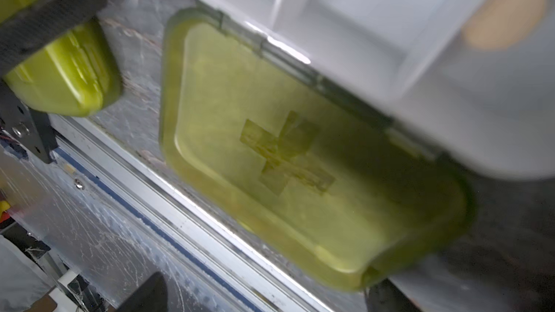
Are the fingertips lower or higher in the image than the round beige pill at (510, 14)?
In the image, the fingertips appear lower than the round beige pill at (510, 14).
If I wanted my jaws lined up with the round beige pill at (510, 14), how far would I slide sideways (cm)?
Approximately 4.6 cm right.
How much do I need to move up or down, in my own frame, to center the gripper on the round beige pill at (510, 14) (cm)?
Shift 8.7 cm up to line up.
